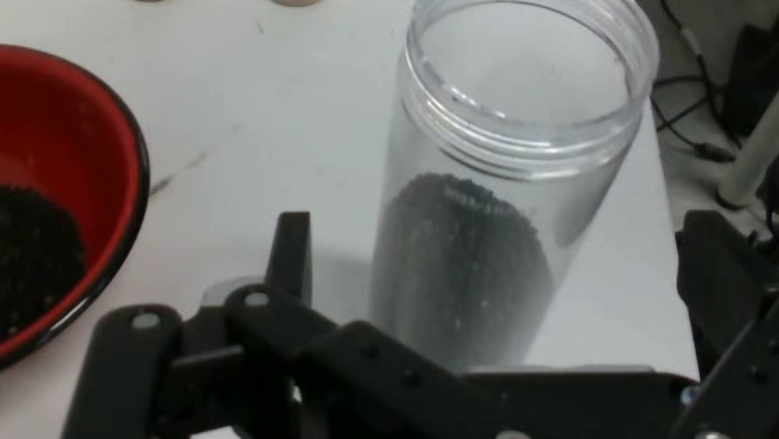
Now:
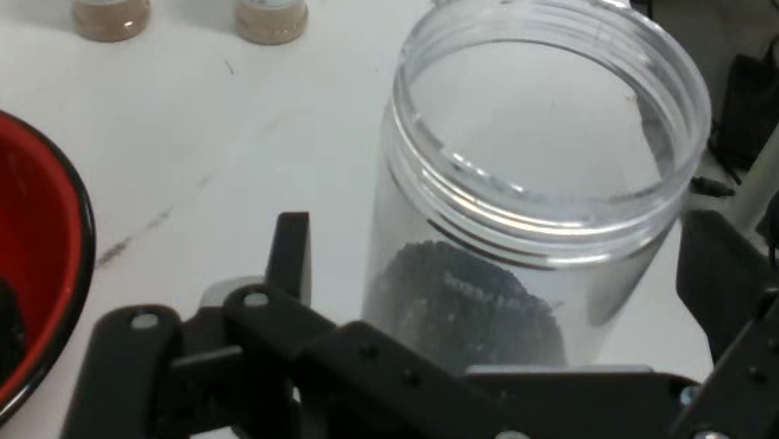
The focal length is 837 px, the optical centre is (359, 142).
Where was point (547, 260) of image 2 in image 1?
[526, 174]
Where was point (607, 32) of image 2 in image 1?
out of view
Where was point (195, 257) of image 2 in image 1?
[230, 193]
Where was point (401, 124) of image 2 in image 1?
[412, 66]
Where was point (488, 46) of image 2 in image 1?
[484, 5]
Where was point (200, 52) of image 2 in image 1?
[232, 12]
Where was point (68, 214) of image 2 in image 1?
[126, 149]
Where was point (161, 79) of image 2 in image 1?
[198, 36]
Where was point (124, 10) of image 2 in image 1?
out of view
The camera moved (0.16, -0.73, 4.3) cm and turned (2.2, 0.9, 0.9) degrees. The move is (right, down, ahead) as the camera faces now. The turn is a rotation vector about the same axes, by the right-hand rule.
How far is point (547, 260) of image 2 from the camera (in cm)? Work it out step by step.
Match in image 1: (526, 174)
Lens distortion: small
With the camera's turn undone = (526, 174) rotated by (-2.2, -0.9, -0.9) degrees = (513, 204)
Parallax in y = 204 - 260 = -56 px
Pixels from centre = 204 - 142 = 62 px
Depth = (focal length * move down - pixels from centre * move ahead) / parallax = (837 * (-0.73) - 62 * 4.3) / (-56) = (-611.01 - 266.6) / (-56) = -877.61 / (-56) = 15.7 cm
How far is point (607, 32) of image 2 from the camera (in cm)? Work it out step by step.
Match in image 1: out of view, so can't triangulate
Estimated depth ~ 17.8 cm
